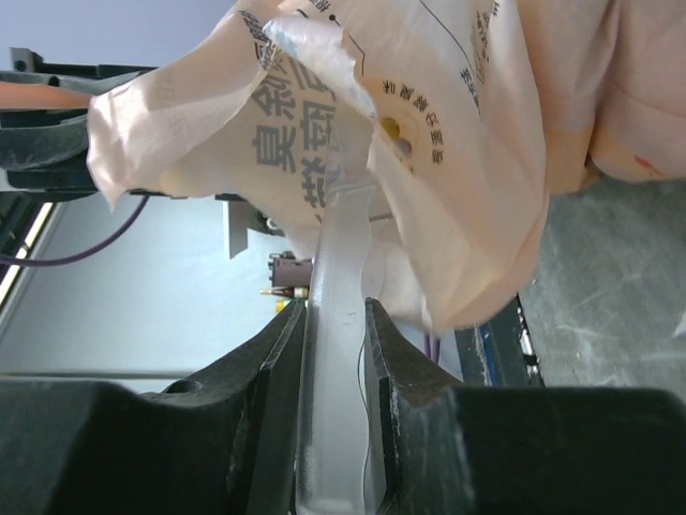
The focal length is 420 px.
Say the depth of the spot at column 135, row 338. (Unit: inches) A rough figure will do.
106

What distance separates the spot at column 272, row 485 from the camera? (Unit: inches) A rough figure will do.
3

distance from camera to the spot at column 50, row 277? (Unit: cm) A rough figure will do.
285

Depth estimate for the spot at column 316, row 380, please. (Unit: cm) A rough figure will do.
13

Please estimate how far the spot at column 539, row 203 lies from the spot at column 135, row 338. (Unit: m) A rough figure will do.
2.97

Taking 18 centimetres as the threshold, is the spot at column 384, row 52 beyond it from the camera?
no

